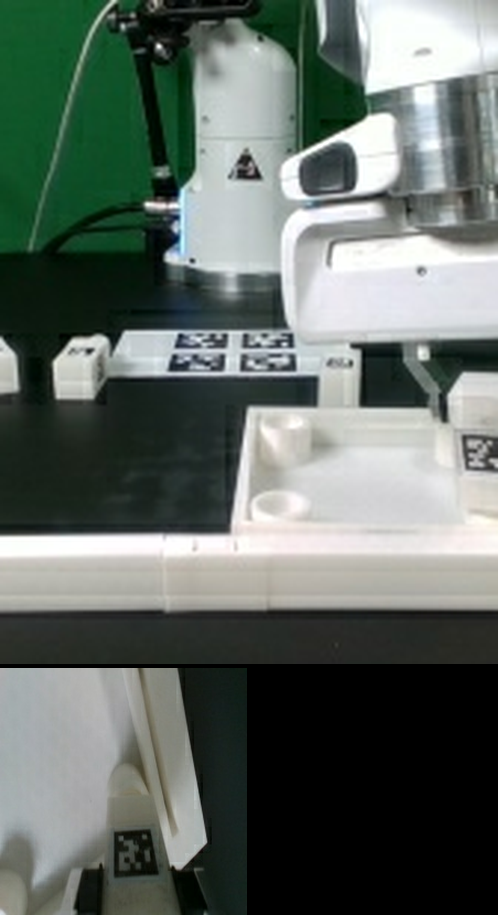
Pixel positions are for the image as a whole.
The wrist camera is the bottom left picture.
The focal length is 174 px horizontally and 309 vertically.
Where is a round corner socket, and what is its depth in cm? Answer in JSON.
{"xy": [130, 776], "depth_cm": 13.6}
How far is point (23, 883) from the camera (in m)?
0.151
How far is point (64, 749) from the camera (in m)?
0.135
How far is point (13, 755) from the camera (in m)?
0.130
